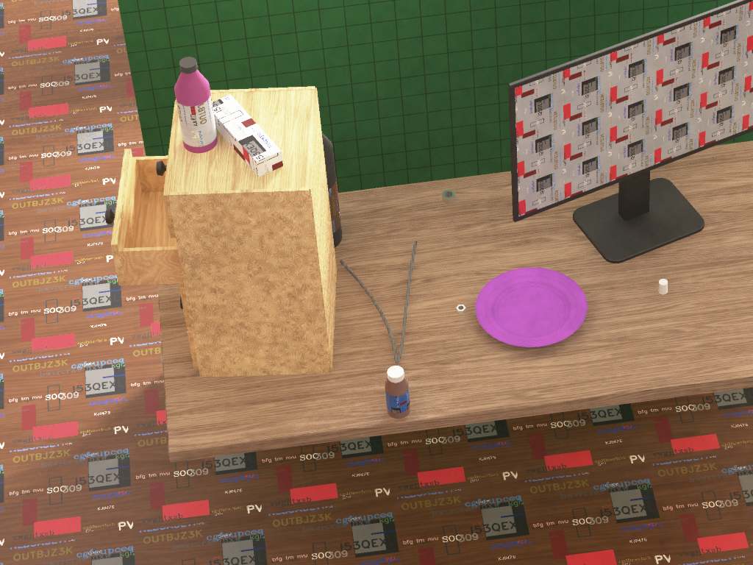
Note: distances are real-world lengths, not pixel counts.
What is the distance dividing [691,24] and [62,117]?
2.20m

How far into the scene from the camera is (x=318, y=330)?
4307 mm

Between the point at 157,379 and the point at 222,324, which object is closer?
the point at 222,324

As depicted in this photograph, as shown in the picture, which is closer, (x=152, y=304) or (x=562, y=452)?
(x=562, y=452)

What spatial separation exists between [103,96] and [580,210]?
1.85 meters

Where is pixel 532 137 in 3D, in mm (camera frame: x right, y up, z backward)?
(287, 266, -4330)

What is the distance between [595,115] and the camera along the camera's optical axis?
14.323 ft

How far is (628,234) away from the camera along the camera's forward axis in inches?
180.45

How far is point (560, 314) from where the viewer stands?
445.0 centimetres

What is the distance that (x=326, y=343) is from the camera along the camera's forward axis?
4330mm

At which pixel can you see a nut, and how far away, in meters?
[448, 193], 4.704 meters

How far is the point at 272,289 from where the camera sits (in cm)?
423.5

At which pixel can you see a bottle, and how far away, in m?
(397, 393), 4.247 m

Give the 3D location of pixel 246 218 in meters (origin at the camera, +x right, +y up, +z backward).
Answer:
(-0.226, 0.111, -4.113)

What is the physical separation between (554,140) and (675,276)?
0.38 metres

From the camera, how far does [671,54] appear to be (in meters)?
4.35

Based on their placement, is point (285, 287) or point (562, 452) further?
point (562, 452)

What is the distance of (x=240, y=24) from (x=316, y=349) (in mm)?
759

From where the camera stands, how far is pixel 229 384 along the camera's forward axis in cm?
438.5
